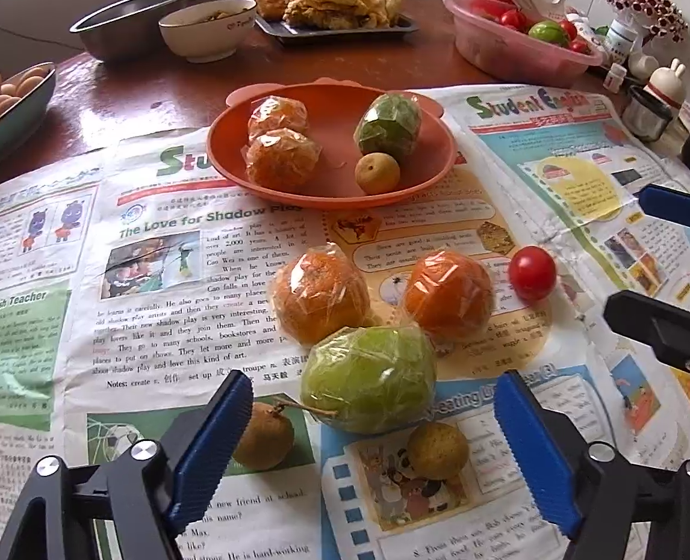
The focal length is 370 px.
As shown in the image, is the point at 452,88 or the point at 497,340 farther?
the point at 452,88

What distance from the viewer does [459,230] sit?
0.690 ft

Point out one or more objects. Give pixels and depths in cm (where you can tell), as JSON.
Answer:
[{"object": "wrapped green fruit", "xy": [369, 381], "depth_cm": 11.8}, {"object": "red tomato", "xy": [533, 273], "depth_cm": 17.2}, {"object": "egg bowl", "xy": [20, 113]}, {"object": "orange plate", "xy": [420, 182]}, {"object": "steel bowl", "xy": [131, 20], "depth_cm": 30.8}]

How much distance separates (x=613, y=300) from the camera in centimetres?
10.4

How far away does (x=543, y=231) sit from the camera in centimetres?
21.7

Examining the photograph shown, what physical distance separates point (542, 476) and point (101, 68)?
0.589 metres

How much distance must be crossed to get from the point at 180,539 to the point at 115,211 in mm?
193

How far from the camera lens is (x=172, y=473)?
66 mm

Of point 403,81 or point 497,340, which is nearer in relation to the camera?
point 497,340

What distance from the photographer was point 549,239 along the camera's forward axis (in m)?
0.214

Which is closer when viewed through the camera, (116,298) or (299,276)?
(299,276)

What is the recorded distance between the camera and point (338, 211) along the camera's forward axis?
213 mm

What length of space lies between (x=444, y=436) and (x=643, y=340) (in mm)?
82

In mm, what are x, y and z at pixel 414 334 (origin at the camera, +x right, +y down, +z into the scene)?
(25, 20, 132)

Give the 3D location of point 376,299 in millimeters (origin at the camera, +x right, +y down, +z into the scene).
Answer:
(15, 9, 181)

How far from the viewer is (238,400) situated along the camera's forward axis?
0.100 metres

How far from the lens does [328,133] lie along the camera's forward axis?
0.254m

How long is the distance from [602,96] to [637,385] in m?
0.380
